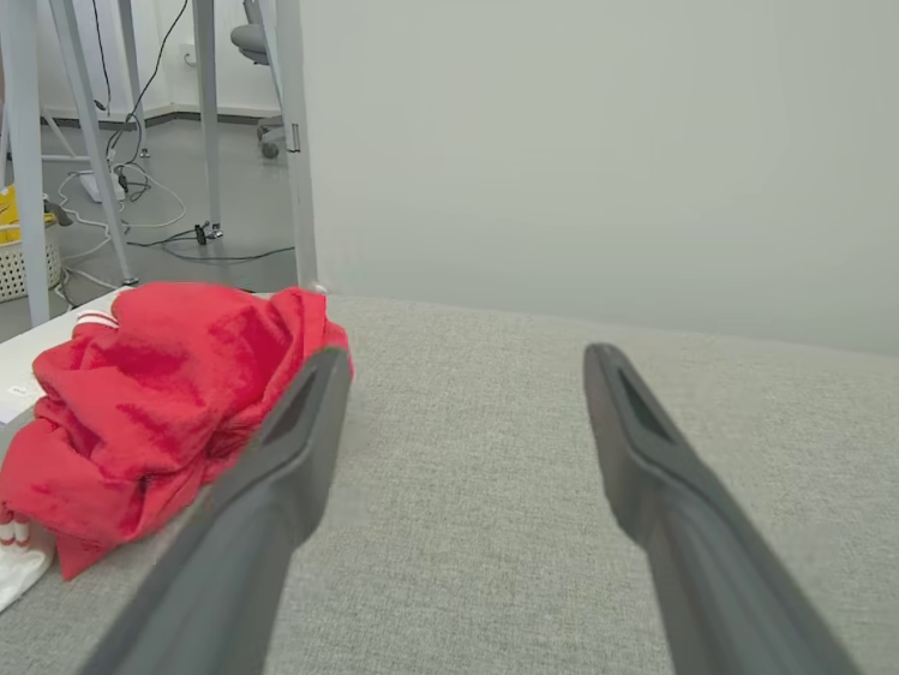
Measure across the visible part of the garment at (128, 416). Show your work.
Physical size ≈ 14.6 cm
Endpoints: (22, 520), (254, 296)
Size in pixels = √((254 - 22)² + (520 - 296)²) = 322 px
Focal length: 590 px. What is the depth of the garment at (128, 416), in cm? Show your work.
Depth = focal length · physical size / size in pixels = 590 · 14.6 / 322 = 26.8 cm
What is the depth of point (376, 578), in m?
0.253
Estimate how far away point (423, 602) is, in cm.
24.3
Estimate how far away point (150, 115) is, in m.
2.906
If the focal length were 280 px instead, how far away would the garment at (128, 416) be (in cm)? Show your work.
Depth = focal length · physical size / size in pixels = 280 · 14.6 / 322 = 12.7 cm
